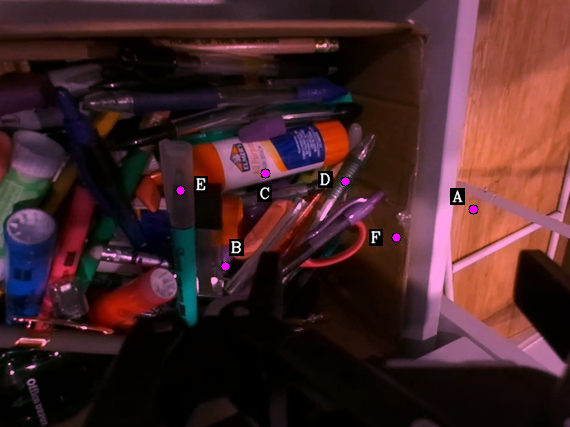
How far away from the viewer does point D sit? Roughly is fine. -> Approximately 10 inches.
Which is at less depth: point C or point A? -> Point C is in front.
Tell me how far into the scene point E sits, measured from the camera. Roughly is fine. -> That's 8 inches.
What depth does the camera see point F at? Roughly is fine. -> The depth is 10 inches.
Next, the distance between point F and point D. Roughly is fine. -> Around 2 inches, point to point.
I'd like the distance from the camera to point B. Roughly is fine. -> Estimated at 10 inches.
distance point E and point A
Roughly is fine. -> ~35 inches
